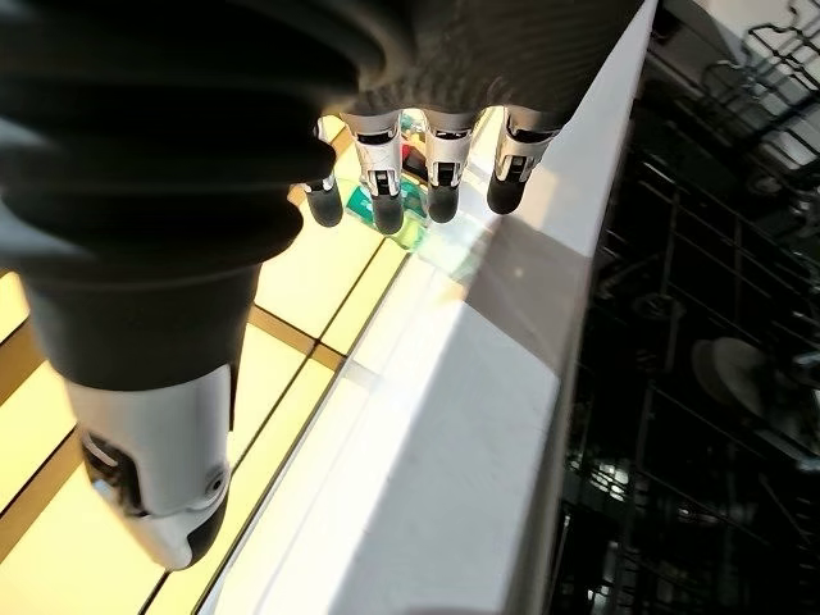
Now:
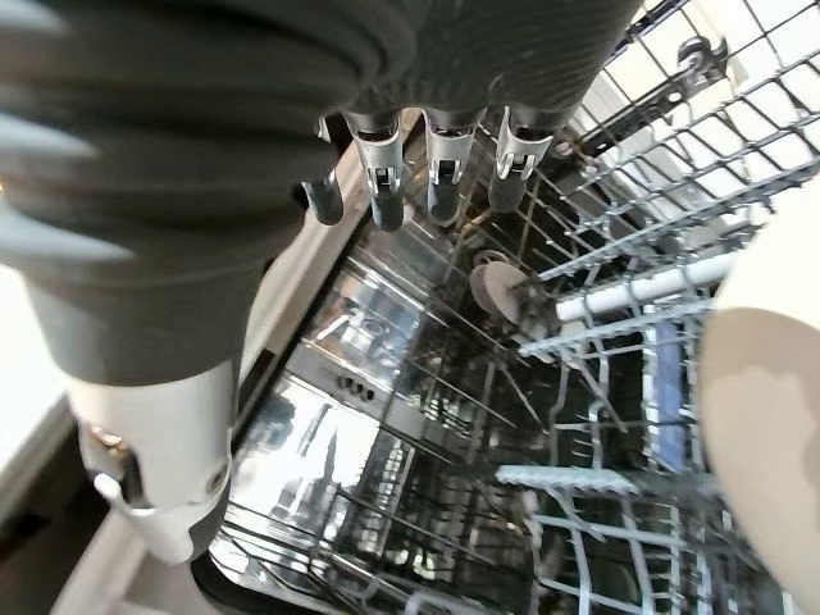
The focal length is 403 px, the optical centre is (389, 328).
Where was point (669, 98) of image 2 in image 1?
out of view
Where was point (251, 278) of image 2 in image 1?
on the gripper
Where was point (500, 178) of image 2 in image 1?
on the gripper
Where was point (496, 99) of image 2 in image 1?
on the gripper
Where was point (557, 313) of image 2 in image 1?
[815, 402]
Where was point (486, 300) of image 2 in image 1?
[716, 385]
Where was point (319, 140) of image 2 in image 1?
on the gripper
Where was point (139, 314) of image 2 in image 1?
on the gripper
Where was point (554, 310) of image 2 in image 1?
[810, 399]
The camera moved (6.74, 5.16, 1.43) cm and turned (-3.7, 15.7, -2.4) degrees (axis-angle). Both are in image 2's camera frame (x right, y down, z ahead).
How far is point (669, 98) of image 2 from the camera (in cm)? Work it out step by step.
In image 1: out of view, so can't triangulate
Depth by eye ≈ 39.5 cm
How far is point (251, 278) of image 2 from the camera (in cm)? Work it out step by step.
In image 1: it moves with the camera, so can't triangulate
Depth by eye ≈ 6.0 cm
